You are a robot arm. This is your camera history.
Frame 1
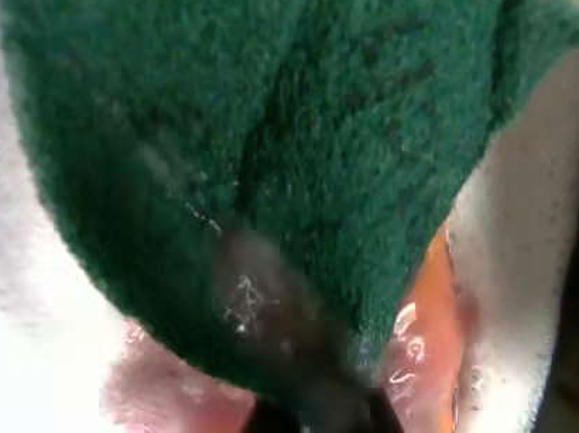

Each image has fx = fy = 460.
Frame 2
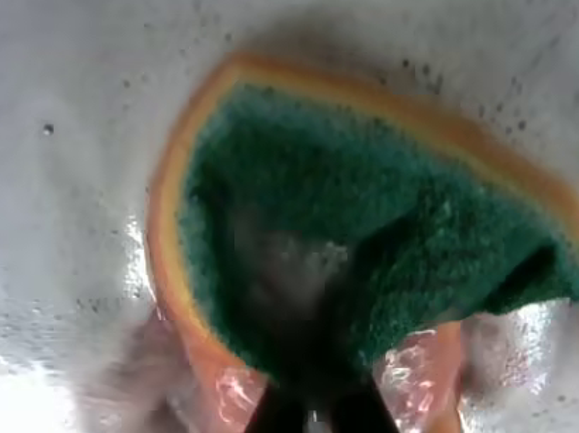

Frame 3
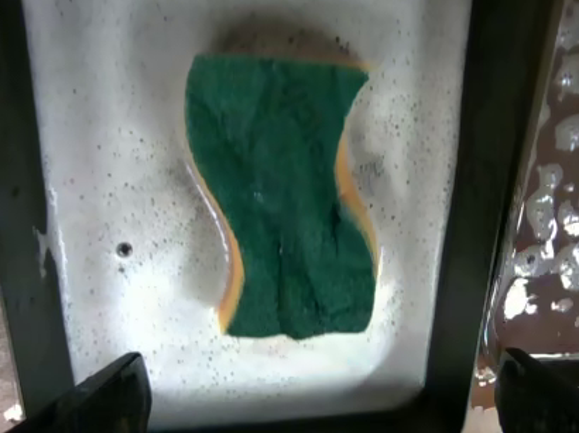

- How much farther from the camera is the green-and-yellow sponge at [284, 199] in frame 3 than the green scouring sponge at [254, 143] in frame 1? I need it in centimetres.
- 10.7 centimetres
